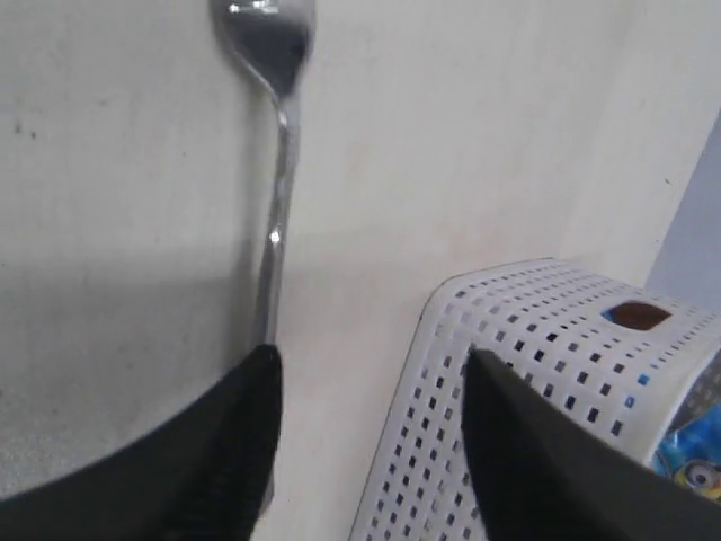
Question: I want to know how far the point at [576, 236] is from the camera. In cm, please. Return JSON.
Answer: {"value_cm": 32}

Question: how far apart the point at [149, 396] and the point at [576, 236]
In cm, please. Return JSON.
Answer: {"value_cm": 26}

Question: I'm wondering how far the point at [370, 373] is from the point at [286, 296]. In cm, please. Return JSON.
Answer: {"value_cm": 7}

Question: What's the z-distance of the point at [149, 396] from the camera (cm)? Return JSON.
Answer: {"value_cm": 14}

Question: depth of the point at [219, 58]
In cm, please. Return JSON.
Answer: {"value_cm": 12}

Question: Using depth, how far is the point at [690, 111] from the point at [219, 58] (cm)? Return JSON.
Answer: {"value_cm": 39}

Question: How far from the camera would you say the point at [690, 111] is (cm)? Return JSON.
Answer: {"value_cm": 40}

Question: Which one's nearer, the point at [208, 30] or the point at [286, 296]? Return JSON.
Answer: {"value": "point at [208, 30]"}

